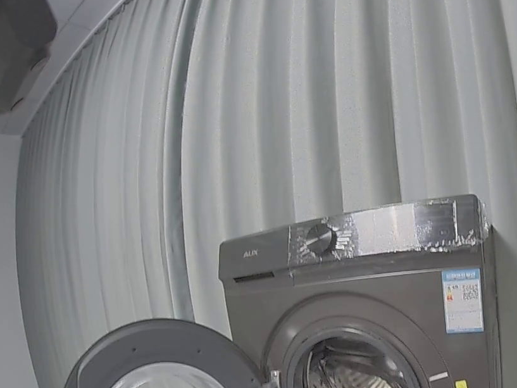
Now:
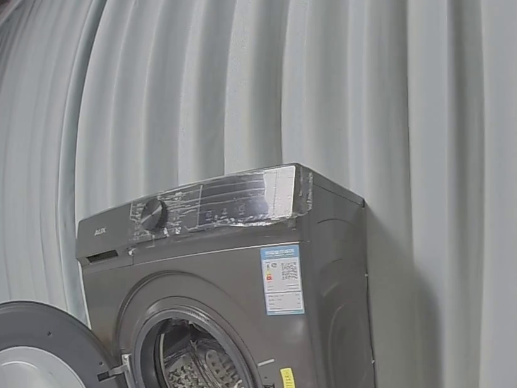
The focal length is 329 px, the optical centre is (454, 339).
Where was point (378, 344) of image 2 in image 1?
[505, 359]
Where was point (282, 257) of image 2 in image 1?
[463, 279]
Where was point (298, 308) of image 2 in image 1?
[478, 326]
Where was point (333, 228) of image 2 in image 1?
[487, 252]
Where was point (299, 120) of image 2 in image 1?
[417, 150]
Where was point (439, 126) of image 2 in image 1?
out of view
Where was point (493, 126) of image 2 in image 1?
out of view
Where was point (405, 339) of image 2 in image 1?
out of view
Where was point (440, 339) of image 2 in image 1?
out of view
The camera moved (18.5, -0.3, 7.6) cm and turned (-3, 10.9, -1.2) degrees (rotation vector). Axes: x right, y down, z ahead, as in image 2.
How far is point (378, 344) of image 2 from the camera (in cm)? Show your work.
Same point in image 1: (505, 359)
Lens distortion: small
Without the rotation = (505, 359) rotated by (3, -10.9, 1.2) degrees = (442, 342)
Parallax in x = 442 - 378 = 64 px
Pixels from centre = 442 - 454 = -12 px
Depth = (focal length * move right - pixels from centre * move ahead) / parallax = (329 * 18.5 - (-12) * 7.6) / 64 = (6086.5 - (-91.2)) / 64 = 6177.7 / 64 = 96.5 cm
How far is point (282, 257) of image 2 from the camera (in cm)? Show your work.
Same point in image 1: (463, 279)
Lens distortion: too large to triangulate
Depth ~ 48.0 cm
